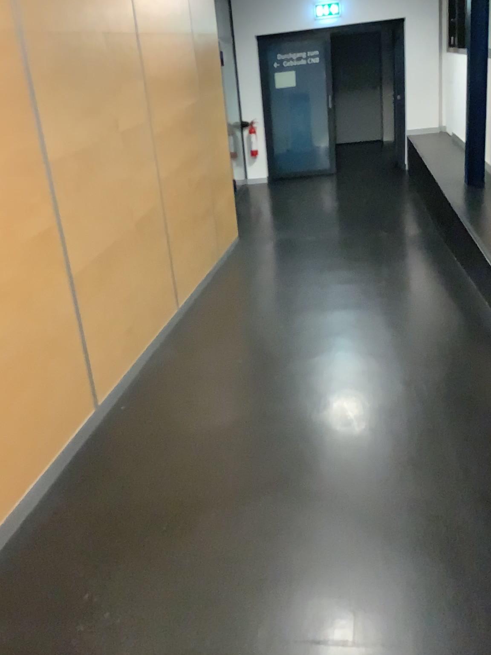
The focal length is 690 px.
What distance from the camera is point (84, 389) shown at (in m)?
3.11

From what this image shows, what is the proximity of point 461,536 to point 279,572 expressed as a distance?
0.59 m

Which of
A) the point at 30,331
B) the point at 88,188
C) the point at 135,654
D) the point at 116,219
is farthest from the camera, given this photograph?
the point at 116,219

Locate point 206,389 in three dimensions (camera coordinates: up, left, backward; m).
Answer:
(-0.32, 0.20, -3.50)

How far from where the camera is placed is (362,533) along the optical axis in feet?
7.30

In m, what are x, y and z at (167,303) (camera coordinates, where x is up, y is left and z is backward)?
(0.16, 0.52, -4.58)

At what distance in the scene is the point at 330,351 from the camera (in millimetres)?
3834

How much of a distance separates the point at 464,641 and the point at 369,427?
1226 millimetres

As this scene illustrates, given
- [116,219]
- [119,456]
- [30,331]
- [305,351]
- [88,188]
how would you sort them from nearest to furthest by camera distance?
[30,331] → [119,456] → [88,188] → [116,219] → [305,351]

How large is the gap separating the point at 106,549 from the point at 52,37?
81.9 inches

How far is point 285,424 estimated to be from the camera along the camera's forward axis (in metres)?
3.03

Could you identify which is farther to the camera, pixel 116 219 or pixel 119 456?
pixel 116 219

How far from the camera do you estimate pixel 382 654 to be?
5.69 feet

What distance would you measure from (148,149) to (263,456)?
2.24 metres

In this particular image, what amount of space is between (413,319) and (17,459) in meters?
2.64

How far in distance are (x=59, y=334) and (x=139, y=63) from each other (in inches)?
79.9

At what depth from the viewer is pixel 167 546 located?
2235 mm

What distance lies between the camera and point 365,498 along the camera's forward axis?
2420 millimetres

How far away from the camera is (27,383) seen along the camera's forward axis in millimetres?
2518

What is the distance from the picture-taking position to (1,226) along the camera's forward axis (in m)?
2.35

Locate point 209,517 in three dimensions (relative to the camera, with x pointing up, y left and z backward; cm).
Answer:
(-66, 13, -238)

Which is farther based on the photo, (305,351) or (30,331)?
(305,351)
